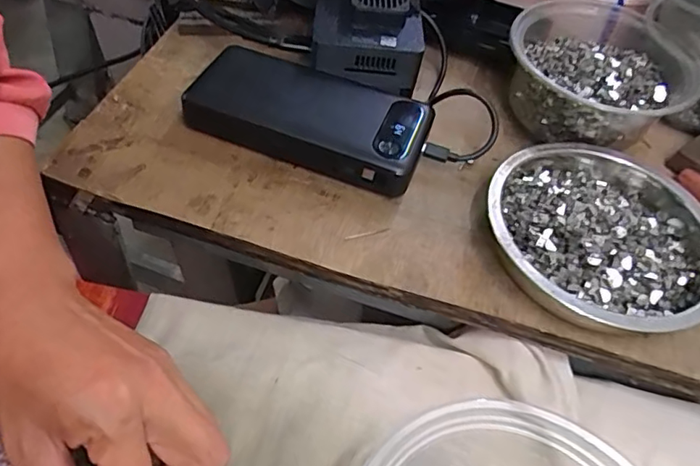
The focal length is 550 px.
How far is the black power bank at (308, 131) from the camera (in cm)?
37.0
